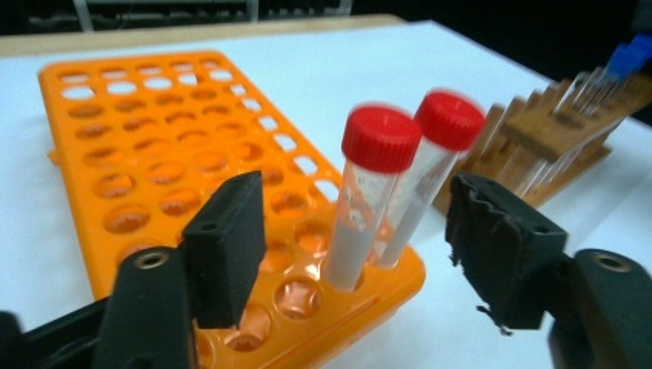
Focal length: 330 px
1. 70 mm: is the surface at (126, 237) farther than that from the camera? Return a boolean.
True
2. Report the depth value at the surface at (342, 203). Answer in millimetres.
From where the picture was taken, the surface at (342, 203) is about 105 mm away.
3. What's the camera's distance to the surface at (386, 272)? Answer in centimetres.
The estimated depth of the surface at (386, 272) from the camera is 14.4 cm.
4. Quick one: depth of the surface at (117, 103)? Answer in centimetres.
From the lens, the surface at (117, 103) is about 20.0 cm away.
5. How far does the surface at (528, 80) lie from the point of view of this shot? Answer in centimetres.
The camera sees the surface at (528, 80) at a depth of 50.3 cm.
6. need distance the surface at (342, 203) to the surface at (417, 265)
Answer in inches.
A string stretched from the surface at (342, 203) to the surface at (417, 265) would measure 2.6 in.
